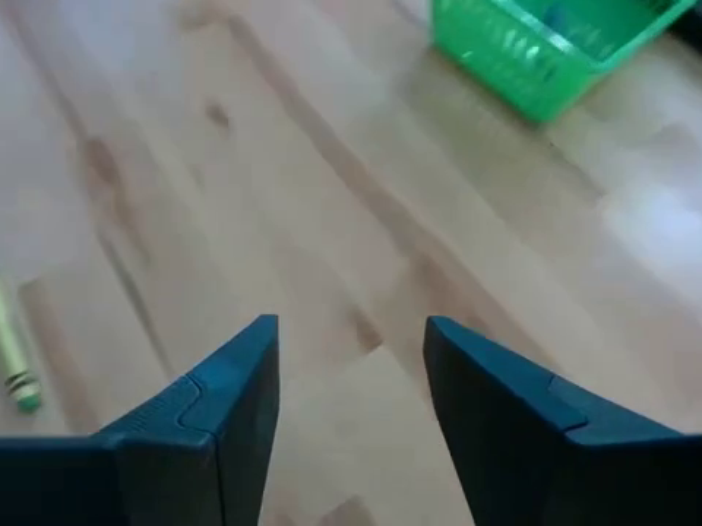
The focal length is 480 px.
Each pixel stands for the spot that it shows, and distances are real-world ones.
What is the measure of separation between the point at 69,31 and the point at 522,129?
0.908 feet

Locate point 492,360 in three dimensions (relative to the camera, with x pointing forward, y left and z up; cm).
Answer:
(8.4, -2.4, -1.7)

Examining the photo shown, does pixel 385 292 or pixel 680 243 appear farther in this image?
pixel 680 243

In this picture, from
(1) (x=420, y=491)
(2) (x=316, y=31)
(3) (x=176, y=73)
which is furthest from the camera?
(2) (x=316, y=31)

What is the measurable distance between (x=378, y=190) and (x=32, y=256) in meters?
0.171

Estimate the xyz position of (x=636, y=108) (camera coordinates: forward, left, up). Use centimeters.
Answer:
(28.5, -16.5, 8.9)

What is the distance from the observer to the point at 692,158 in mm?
272

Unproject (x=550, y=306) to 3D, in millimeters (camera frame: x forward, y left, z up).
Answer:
(228, -92, -20)

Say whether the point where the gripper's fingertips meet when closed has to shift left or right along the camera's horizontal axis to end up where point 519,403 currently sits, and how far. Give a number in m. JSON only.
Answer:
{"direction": "right", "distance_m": 0.021}

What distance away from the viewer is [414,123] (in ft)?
0.881

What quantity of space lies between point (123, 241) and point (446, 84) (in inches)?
7.86

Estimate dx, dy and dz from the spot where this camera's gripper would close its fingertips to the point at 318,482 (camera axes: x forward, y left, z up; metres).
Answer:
(0.078, 0.016, -0.069)

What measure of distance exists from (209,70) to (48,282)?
148 mm

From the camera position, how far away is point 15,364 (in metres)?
0.194

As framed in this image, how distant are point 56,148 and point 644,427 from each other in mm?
277

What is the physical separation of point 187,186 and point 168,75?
8.0 cm

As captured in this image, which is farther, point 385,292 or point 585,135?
point 585,135

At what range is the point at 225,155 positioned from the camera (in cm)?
24.9

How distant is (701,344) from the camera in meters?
0.226

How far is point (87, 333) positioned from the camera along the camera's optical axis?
20.3 cm

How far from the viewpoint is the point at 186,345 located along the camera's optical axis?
0.205 meters

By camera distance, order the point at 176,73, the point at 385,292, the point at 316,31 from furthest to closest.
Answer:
the point at 316,31 → the point at 176,73 → the point at 385,292

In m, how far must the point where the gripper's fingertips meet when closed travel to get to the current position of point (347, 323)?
0.107

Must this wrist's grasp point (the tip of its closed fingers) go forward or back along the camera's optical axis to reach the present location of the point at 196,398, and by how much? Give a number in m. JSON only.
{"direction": "back", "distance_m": 0.043}

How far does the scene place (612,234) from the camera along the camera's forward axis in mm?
247

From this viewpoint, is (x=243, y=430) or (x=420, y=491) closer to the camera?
(x=243, y=430)

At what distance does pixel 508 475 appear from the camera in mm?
74
